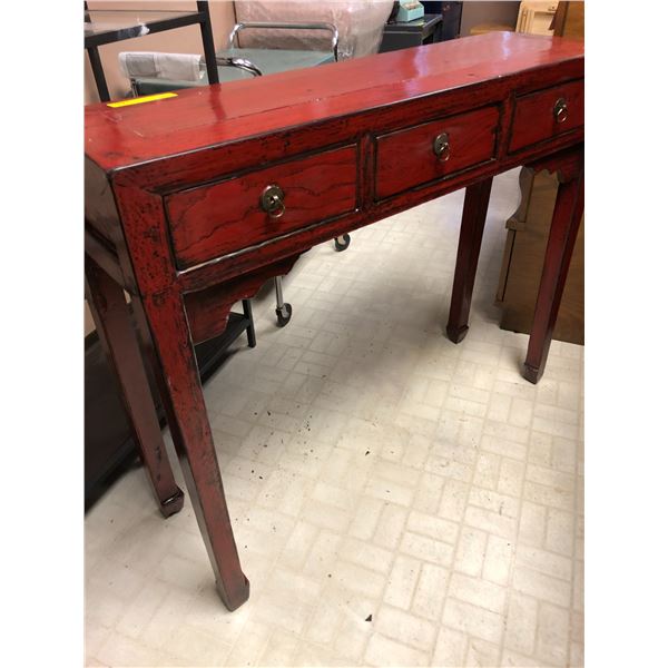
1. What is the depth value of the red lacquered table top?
Depth: 129 cm.
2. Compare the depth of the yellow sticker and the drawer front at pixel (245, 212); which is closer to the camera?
The drawer front.
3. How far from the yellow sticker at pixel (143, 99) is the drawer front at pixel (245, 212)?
Around 35 cm.
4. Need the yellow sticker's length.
I'd put the yellow sticker at 12 cm.
